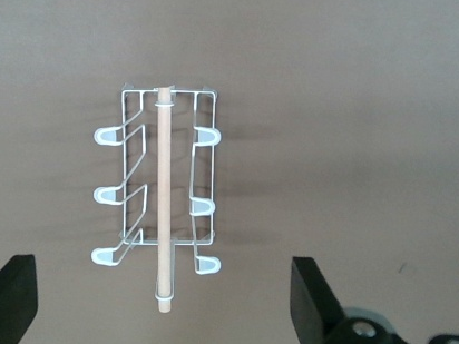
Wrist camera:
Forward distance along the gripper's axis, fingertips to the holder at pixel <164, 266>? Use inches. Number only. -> 11.6
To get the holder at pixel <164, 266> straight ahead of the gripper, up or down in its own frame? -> down
